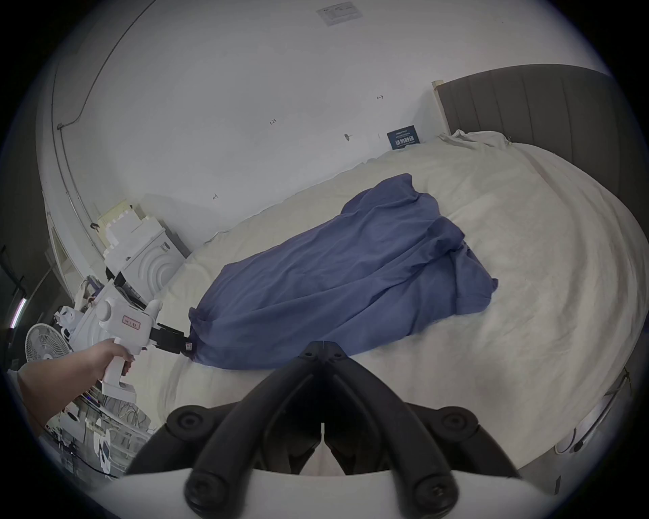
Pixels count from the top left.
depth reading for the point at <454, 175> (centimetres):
39.8
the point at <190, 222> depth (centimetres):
133.1
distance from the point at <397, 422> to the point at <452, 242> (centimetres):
24.8
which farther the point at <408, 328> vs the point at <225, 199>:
point at <225, 199>
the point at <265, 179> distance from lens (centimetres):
111.6
